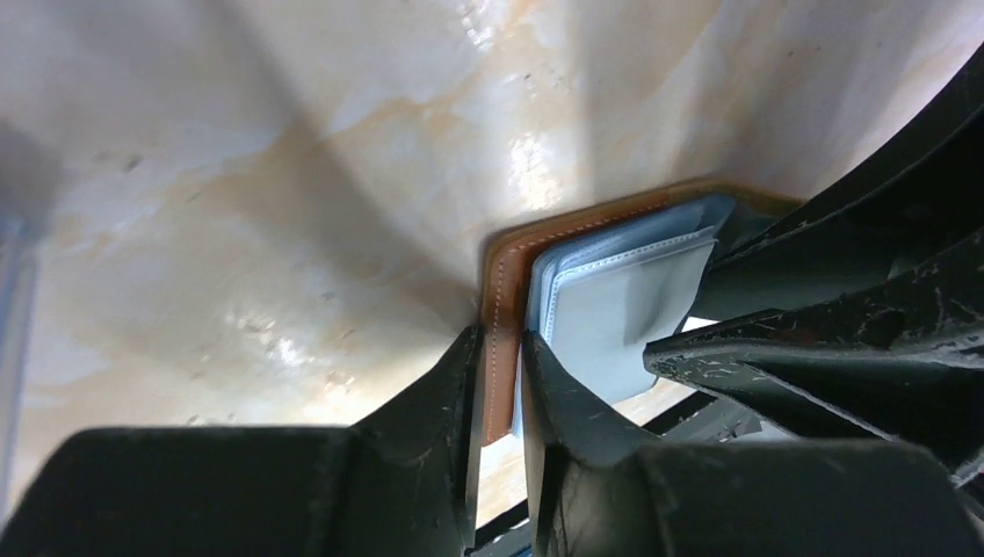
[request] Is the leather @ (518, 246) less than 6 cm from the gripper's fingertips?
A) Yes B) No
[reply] A)
